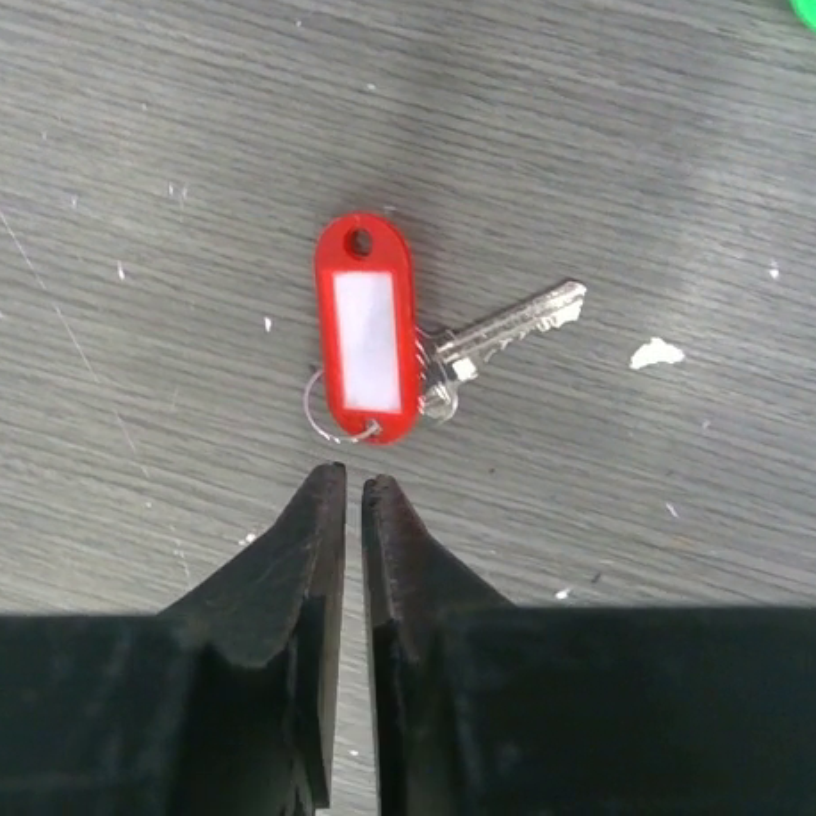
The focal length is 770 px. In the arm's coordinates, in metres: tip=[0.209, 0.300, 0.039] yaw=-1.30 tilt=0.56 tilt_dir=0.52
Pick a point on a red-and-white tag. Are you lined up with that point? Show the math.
Red-and-white tag: at (362, 262)
Going straight down, the gripper lands at: (366, 451)
Gap right in the picture ≈ 0.000 m
Gap up in the picture ≈ 0.041 m
Picture right, in the arm's axes = (cos(yaw), sin(yaw)) = (cos(-1.30), sin(-1.30)) = (0.267, -0.964)
Picture up, in the arm's axes = (-sin(yaw), cos(yaw)) = (0.964, 0.267)
Move = gap right * picture right + gap up * picture up = 0.000 * (0.267, -0.964) + 0.041 * (0.964, 0.267) = (0.040, 0.011) m
Goal = tip + move = (0.209, 0.300) + (0.040, 0.011) = (0.249, 0.311) m
Length of the move = sqrt(0.040^2 + 0.011^2) = 0.041 m
Lined up (within 0.02 m)? 0.041 >= 0.02, so no
